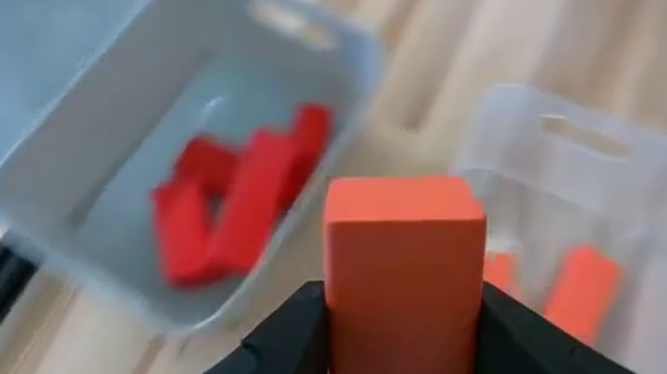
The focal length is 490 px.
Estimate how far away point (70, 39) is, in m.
1.272
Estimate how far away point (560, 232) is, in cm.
33.0
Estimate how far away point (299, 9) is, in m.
0.294
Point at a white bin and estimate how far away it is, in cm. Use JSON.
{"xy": [227, 53], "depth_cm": 35.0}
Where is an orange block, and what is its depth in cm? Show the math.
Position in the image: (402, 223)
Edges: (331, 327), (476, 327)
Apparent size = 476 - 331 = 145 px
Real size: about 2.7 cm
Depth = focal length * real size / apparent size = 490 * 2.7 / 145 = 9.1 cm
